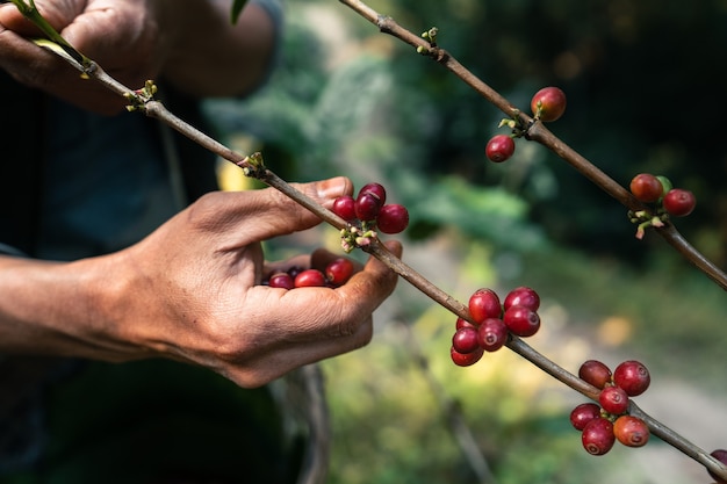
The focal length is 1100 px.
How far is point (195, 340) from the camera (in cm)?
56.3
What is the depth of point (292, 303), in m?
0.533
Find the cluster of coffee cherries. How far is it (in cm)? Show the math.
Location: (611, 406)
Endpoints: (602, 454), (620, 363)
Span in pixels = √((620 − 602)² + (454 − 363)²) = 93 px
True span ≈ 4.2 cm
Depth = focal length × true span / span in pixels = 1100 × 4.2 / 93 = 49.7 cm
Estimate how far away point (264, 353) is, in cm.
55.7
